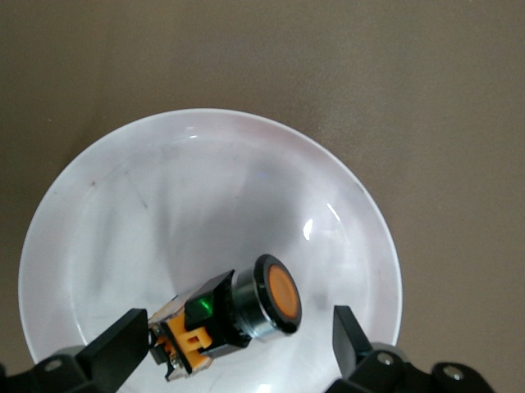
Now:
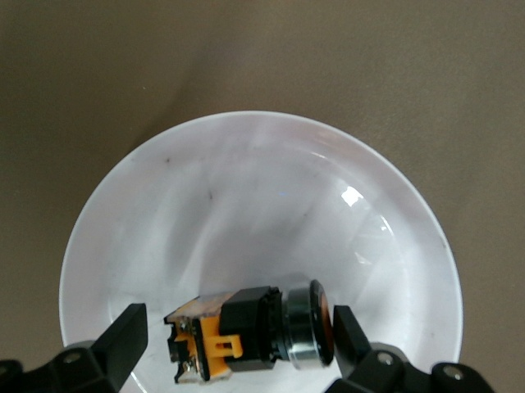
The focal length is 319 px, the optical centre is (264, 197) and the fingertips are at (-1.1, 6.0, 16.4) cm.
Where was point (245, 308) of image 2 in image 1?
[203, 300]
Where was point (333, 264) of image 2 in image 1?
[278, 237]
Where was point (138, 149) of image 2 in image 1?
[57, 180]
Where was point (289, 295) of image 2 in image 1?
[238, 277]
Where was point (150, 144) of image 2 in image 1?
[67, 172]
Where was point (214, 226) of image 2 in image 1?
[158, 231]
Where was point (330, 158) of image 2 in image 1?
[244, 140]
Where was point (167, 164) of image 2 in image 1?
[94, 186]
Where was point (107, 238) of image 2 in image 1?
[59, 272]
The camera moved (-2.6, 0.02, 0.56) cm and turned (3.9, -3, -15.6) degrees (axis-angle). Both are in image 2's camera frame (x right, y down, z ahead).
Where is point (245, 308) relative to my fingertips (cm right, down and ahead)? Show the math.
In image 1: (203, 300)
Lens distortion: small
Without the rotation = (203, 300) rotated by (-3.9, 3, 15.6) degrees = (190, 305)
Disparity in x = 190 − 245 = -55 px
Pixels from centre = 190 − 264 = -74 px
Depth = (focal length × move right − pixels from centre × move ahead) ÷ disparity = (319 × (-2.6) − (-74) × 0.56) ÷ (-55) = (-829.4 − (-41.44)) ÷ (-55) = -787.96 ÷ (-55) = 14.3 cm
Right of the camera = (x − centre x) × depth ÷ focal length = (245 − 264) × 14.3 ÷ 319 = -0.9 cm
Down from the camera = (y − centre y) × depth ÷ focal length = (308 − 197) × 14.3 ÷ 319 = 5.0 cm
From the fingertips = (right, down, depth) − fingertips = (-0.9, 5.0, 14.3) − (-1.1, 6.0, 16.4) = (0.2, -1.0, -2.1) cm
Would the fingertips close on that exact spot? maybe
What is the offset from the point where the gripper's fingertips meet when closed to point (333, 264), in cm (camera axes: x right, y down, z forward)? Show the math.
In image 1: (278, 237)
Lens distortion: small
Without the rotation = (278, 237) rotated by (-3.9, 3, 15.6) degrees = (280, 264)
Disparity in x = 280 − 333 = -53 px
Pixels from centre = 280 − 264 = 16 px
Depth = (focal length × move right − pixels from centre × move ahead) ÷ disparity = (319 × (-2.6) − 16 × 0.56) ÷ (-53) = (-829.4 − 8.96) ÷ (-53) = -838.36 ÷ (-53) = 15.8 cm
Right of the camera = (x − centre x) × depth ÷ focal length = (333 − 264) × 15.8 ÷ 319 = 3.4 cm
Down from the camera = (y − centre y) × depth ÷ focal length = (264 − 197) × 15.8 ÷ 319 = 3.3 cm
From the fingertips = (right, down, depth) − fingertips = (3.4, 3.3, 15.8) − (-1.1, 6.0, 16.4) = (4.5, -2.7, -0.6) cm
Would the fingertips close on that exact spot? no
